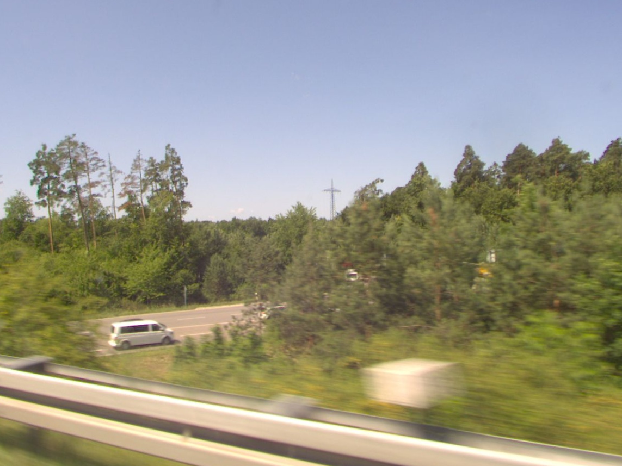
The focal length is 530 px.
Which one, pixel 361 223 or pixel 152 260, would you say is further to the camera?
pixel 152 260

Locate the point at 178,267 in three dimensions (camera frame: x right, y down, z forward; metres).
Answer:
(-19.77, 4.94, 78.23)

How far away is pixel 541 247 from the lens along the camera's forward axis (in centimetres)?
2487

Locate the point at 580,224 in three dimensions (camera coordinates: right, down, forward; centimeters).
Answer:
(1038, -30, 2168)

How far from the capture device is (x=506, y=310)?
22.7 m

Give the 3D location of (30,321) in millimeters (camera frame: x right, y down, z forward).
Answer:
(-5087, 1532, 9257)

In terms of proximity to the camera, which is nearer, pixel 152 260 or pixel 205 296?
pixel 152 260

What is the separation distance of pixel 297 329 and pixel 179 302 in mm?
48707

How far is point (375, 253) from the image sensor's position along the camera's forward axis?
2241 centimetres

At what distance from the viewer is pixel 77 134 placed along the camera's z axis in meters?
75.2

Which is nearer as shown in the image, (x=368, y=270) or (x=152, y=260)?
(x=368, y=270)

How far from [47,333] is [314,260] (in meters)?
19.3

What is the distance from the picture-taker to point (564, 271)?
21410mm

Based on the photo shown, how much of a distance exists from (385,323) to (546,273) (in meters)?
7.00

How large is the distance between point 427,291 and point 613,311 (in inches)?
279

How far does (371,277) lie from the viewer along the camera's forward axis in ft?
75.4

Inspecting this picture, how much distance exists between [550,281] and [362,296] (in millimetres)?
7348

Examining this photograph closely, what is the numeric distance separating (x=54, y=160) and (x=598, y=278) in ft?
239

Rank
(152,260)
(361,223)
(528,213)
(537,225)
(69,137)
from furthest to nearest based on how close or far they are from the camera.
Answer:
1. (69,137)
2. (152,260)
3. (528,213)
4. (537,225)
5. (361,223)

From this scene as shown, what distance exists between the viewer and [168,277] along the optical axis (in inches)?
3001

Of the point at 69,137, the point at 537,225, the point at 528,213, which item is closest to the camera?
the point at 537,225

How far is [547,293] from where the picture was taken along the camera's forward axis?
22.6 meters

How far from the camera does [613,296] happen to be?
18.6 meters
